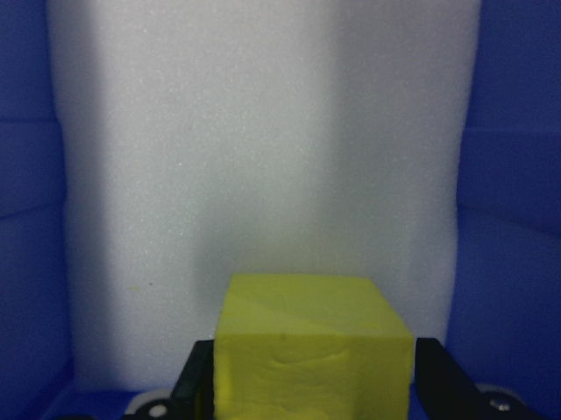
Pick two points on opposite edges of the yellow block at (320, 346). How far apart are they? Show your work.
True size ~ 6.1 cm
Edges: (214, 346), (414, 346)
Size in pixels = 414 - 214 = 200 px
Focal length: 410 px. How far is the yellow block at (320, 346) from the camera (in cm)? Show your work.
Distance from the camera = focal length * true size / size in pixels = 410 * 6.1 / 200 = 12.5 cm
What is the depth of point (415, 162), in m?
0.173
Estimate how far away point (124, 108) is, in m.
0.165
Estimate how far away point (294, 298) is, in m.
0.153
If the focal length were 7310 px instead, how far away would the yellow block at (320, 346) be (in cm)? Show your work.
Distance from the camera = focal length * true size / size in pixels = 7310 * 6.1 / 200 = 223.0 cm
